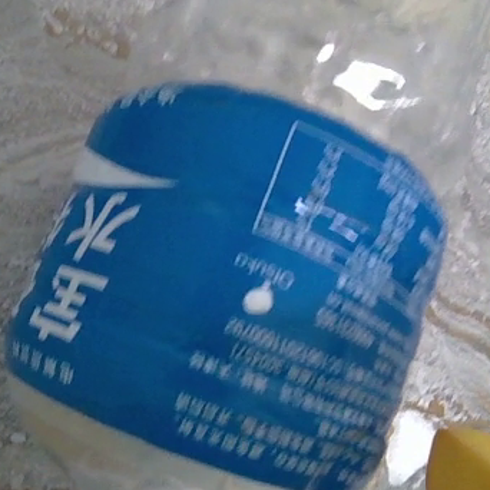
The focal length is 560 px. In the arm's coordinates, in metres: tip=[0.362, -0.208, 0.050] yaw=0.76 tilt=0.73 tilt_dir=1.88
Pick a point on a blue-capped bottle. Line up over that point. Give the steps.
Blue-capped bottle: at (215, 330)
Spot straight below the gripper: (199, 464)
Offset right in the image ≈ -0.009 m, ignoring height (the point only appears right of the landing spot because of the viewpoint)
Offset up in the image ≈ 0.020 m
Image right, in the arm's axes = (cos(yaw), sin(yaw)) = (cos(0.76), sin(0.76)) = (0.725, 0.689)
Image up, in the arm's axes = (-sin(yaw), cos(yaw)) = (-0.689, 0.725)
Move = offset right × image right + offset up × image up = -0.009 × (0.725, 0.689) + 0.020 × (-0.689, 0.725) = (-0.020, 0.008) m
Goal = tip + move = (0.362, -0.208) + (-0.020, 0.008) = (0.342, -0.200) m
Length of the move = √((-0.020)² + 0.008²) = 0.022 m
Lined up already (within 0.02 m)? 0.022 ≥ 0.02, so no
